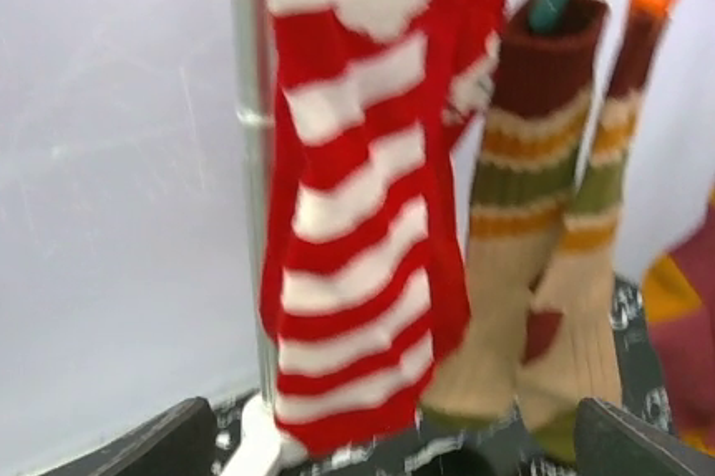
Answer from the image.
Would the centre of the photo get closer to the orange clip seen at (657, 2) if the orange clip seen at (657, 2) were nudged slightly rightward?

no

Turn the picture a quarter turn clockwise: would the orange clip seen at (657, 2) be below or above the patterned sock seen at (539, 110)?

below

